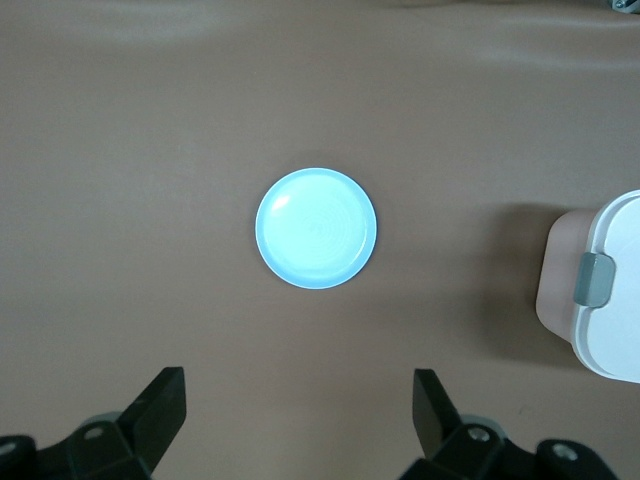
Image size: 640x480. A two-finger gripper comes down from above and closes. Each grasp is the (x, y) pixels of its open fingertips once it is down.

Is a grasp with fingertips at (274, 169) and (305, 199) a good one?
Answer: Yes

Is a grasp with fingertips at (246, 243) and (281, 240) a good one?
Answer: Yes

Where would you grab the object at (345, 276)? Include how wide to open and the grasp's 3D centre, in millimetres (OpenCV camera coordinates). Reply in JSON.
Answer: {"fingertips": [[351, 239], [378, 248]], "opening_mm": 44, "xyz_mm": [66, 0, 610]}

